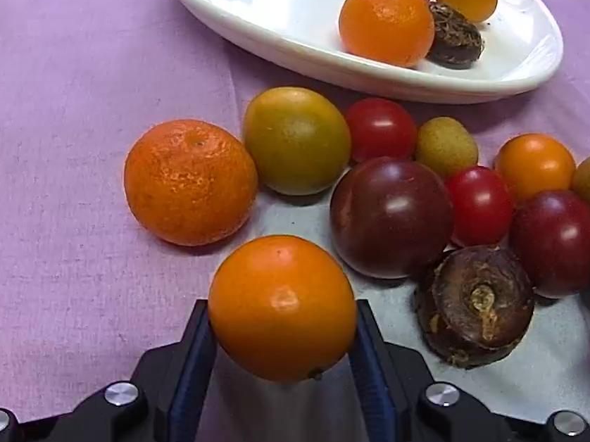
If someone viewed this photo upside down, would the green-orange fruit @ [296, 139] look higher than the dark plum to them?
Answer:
No
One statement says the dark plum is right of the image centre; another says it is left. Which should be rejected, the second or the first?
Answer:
The second
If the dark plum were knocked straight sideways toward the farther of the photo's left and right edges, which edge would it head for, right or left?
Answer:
Left
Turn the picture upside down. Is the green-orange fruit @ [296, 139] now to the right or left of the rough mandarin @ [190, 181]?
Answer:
Left
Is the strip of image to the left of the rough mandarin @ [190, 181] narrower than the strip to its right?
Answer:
Yes
